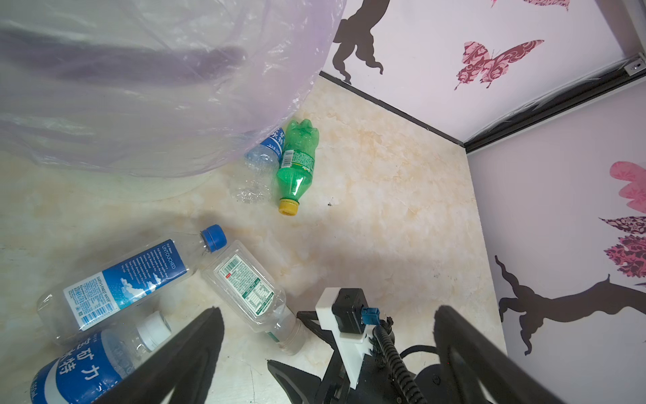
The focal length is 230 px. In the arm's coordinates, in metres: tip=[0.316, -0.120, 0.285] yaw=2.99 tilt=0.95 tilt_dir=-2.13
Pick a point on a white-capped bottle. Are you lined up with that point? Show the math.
White-capped bottle: pixel (236, 275)
Spot straight below the gripper: (235, 301)
Error right in the picture ≈ -0.003 m
Error up in the picture ≈ 0.027 m
Picture right, in the arm's axes = (cos(yaw), sin(yaw)) = (cos(2.99), sin(2.99)) = (-0.989, 0.151)
Picture up, in the arm's axes = (-sin(yaw), cos(yaw)) = (-0.151, -0.989)
Move = error right × picture right + error up × picture up = -0.003 × (-0.989, 0.151) + 0.027 × (-0.151, -0.989) = (-0.001, -0.027) m
Goal = tip + move = (0.316, -0.120) + (-0.001, -0.027) = (0.315, -0.147) m
Length of the move = √((-0.001)² + (-0.027)²) = 0.027 m
Lined up (within 0.02 m)? 0.027 ≥ 0.02, so no
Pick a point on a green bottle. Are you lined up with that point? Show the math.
Green bottle: pixel (294, 173)
Spot straight below the gripper: (235, 301)
Error right in the picture ≈ 0.067 m
Error up in the picture ≈ 0.173 m
Picture right, in the arm's axes = (cos(yaw), sin(yaw)) = (cos(2.99), sin(2.99)) = (-0.989, 0.151)
Picture up, in the arm's axes = (-sin(yaw), cos(yaw)) = (-0.151, -0.989)
Move = error right × picture right + error up × picture up = 0.067 × (-0.989, 0.151) + 0.173 × (-0.151, -0.989) = (-0.092, -0.161) m
Goal = tip + move = (0.316, -0.120) + (-0.092, -0.161) = (0.224, -0.281) m
Length of the move = √((-0.092)² + (-0.161)²) = 0.185 m
Lined up (within 0.02 m)? 0.185 ≥ 0.02, so no
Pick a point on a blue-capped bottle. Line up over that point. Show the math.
Blue-capped bottle: pixel (84, 305)
Spot straight below the gripper: (235, 301)
Error right in the picture ≈ -0.133 m
Error up in the picture ≈ 0.000 m
Picture right, in the arm's axes = (cos(yaw), sin(yaw)) = (cos(2.99), sin(2.99)) = (-0.989, 0.151)
Picture up, in the arm's axes = (-sin(yaw), cos(yaw)) = (-0.151, -0.989)
Move = error right × picture right + error up × picture up = -0.133 × (-0.989, 0.151) + 0.000 × (-0.151, -0.989) = (0.132, -0.020) m
Goal = tip + move = (0.316, -0.120) + (0.132, -0.020) = (0.448, -0.140) m
Length of the move = √(0.132² + (-0.020)²) = 0.134 m
Lined up before the move (within 0.02 m)? 0.134 ≥ 0.02, so no
